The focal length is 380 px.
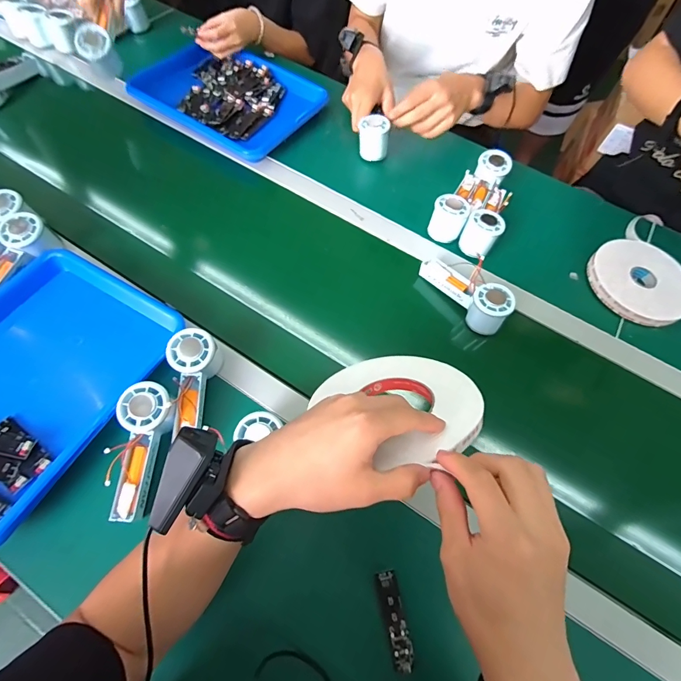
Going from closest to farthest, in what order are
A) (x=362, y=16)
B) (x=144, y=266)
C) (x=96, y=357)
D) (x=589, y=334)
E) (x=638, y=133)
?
(x=589, y=334), (x=96, y=357), (x=638, y=133), (x=362, y=16), (x=144, y=266)

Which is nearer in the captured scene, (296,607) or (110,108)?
(296,607)

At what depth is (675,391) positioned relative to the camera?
54.4 cm

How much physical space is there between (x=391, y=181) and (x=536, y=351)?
867mm

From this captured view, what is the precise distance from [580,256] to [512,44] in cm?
49.2

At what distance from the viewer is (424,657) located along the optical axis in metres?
0.40

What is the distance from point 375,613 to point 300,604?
3.26 inches

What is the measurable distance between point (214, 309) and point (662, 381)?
127.3 cm

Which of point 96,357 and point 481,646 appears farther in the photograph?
point 96,357

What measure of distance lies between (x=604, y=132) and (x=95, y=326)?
1.26m

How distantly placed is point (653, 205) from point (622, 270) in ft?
0.76

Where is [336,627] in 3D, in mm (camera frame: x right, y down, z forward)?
(-5, 312, 413)

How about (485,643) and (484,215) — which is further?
(484,215)

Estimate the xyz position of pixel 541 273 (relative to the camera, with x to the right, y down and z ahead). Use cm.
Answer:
(34.9, -11.6, 65.8)

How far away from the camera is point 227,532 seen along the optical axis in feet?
0.92

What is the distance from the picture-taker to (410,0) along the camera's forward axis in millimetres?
801

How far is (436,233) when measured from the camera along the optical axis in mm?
646

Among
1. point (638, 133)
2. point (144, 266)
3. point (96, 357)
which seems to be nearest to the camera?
point (96, 357)

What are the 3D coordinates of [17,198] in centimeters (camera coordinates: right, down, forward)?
(-48.0, -21.0, 56.3)

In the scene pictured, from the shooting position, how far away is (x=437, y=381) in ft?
1.24

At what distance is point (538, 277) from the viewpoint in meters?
0.66

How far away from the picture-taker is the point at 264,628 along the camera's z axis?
41.0 centimetres

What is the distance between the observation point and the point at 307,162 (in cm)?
75.7
